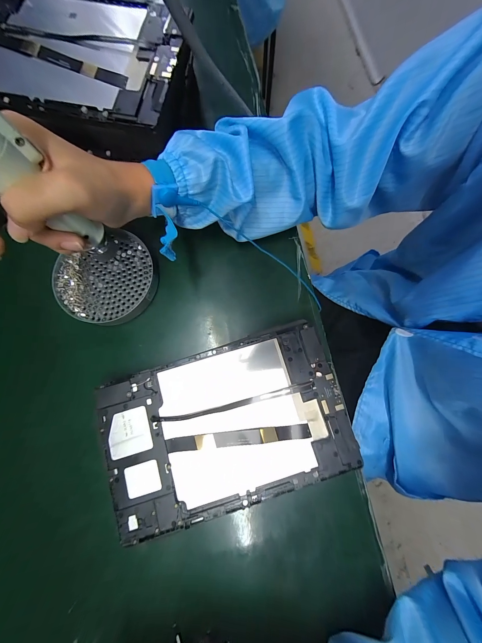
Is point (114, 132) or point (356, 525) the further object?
point (356, 525)

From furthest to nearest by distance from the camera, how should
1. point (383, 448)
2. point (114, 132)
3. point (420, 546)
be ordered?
point (420, 546), point (383, 448), point (114, 132)

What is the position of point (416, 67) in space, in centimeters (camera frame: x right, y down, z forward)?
(14.3, -20.6, 19.5)

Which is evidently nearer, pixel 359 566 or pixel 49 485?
pixel 359 566

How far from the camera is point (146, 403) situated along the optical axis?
0.246 m

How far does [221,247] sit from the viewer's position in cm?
30.4

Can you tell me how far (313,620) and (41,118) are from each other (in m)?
0.542

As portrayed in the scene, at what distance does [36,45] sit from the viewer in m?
0.233

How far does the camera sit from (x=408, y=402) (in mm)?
340

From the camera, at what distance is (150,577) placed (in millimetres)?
241

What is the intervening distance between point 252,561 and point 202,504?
92 millimetres

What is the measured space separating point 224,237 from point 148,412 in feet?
0.715

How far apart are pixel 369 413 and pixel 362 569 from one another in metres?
0.184

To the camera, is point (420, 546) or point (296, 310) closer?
point (296, 310)

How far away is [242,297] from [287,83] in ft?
5.195

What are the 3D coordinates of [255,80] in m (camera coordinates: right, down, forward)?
(0.021, -0.353, 0.352)

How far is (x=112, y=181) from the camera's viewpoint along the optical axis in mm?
183

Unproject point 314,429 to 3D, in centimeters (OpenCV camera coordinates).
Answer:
(7.4, 10.8, 24.1)

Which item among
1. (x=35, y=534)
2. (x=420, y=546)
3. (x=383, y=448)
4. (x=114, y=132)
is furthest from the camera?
(x=420, y=546)

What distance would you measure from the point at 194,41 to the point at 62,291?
10.30 inches

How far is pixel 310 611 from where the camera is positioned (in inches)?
9.18

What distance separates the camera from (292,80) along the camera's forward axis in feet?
4.197

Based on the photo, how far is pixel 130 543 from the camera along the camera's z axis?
0.220 metres
